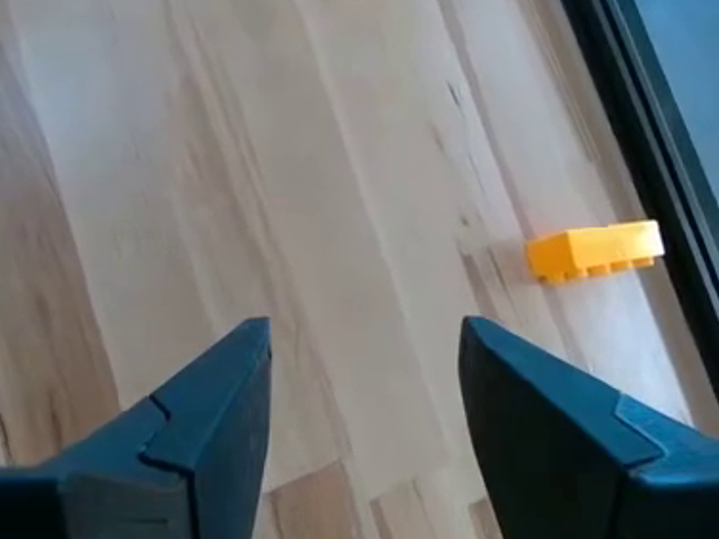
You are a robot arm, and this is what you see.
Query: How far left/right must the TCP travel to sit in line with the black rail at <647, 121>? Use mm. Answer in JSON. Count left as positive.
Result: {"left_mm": -190}
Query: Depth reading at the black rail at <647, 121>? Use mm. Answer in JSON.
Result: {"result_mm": 370}
